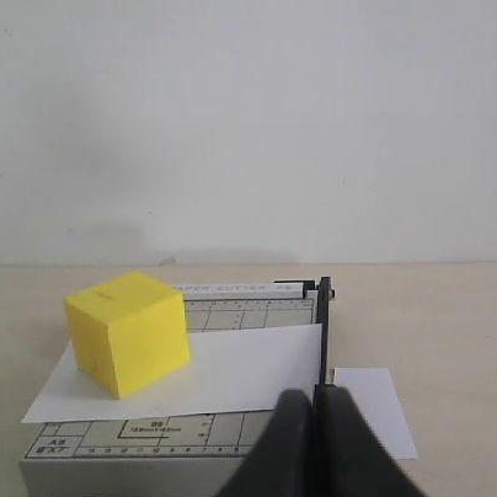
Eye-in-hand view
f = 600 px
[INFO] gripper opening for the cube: 3.3 inches
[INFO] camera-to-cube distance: 16.1 inches
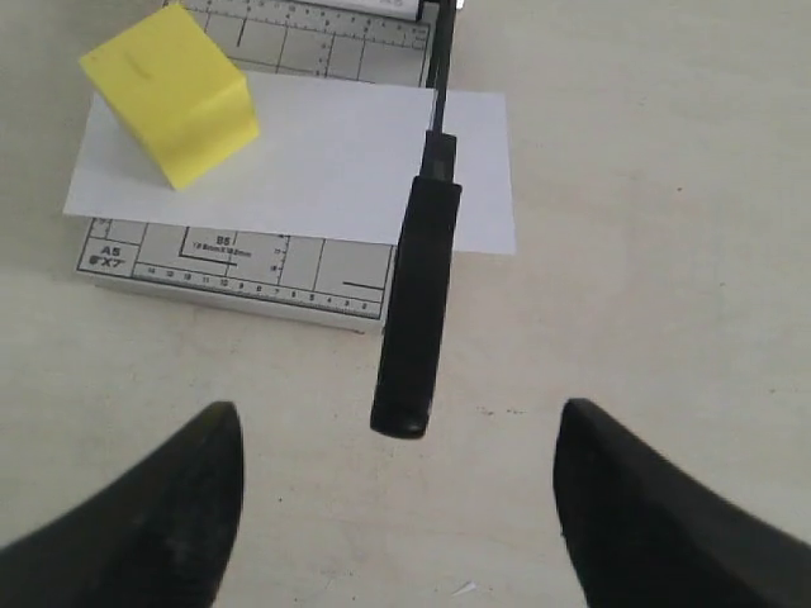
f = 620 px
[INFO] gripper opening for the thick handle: 0.7 inches
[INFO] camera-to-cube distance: 12.7 inches
